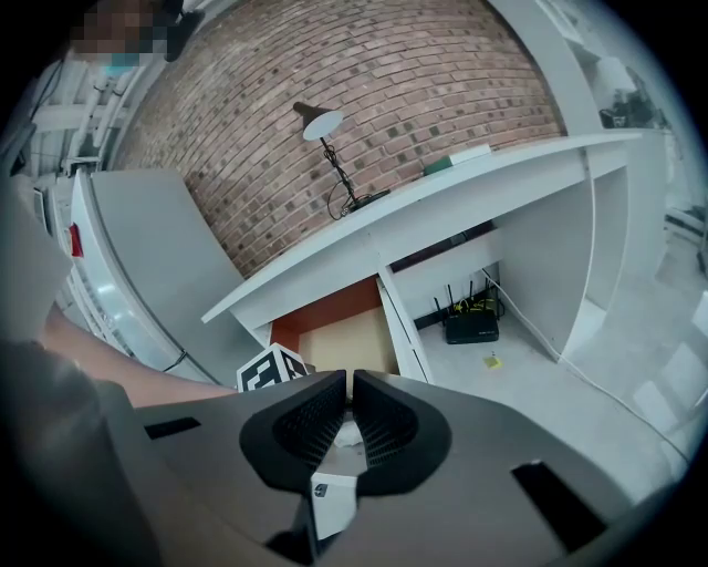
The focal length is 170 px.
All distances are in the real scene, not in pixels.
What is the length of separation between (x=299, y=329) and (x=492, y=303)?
88.6cm

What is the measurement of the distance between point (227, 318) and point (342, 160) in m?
0.823

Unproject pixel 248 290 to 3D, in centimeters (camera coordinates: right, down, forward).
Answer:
(-14.6, 0.5, 21.2)

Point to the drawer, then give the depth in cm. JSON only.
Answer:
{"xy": [344, 333], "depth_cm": 37.6}

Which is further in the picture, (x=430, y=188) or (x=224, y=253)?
(x=224, y=253)

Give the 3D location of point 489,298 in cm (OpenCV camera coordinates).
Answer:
(70.0, 6.0, 72.3)

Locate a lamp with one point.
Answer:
(326,127)

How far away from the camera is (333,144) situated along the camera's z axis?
0.565 m

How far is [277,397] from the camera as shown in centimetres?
6.5

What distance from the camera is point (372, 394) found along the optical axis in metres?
0.083

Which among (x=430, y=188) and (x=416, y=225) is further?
(x=416, y=225)

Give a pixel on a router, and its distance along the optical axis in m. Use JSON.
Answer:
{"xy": [470, 325], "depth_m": 0.692}

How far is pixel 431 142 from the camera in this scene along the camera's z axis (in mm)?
538

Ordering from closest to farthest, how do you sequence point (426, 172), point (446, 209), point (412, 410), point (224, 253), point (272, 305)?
point (412, 410), point (446, 209), point (272, 305), point (426, 172), point (224, 253)

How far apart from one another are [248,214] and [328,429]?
0.902 m

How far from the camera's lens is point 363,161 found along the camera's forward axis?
594 mm

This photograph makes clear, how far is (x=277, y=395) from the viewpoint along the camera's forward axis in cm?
6.7

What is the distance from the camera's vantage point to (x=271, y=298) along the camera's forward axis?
281 mm

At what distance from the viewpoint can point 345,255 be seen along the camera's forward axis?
23.6 cm
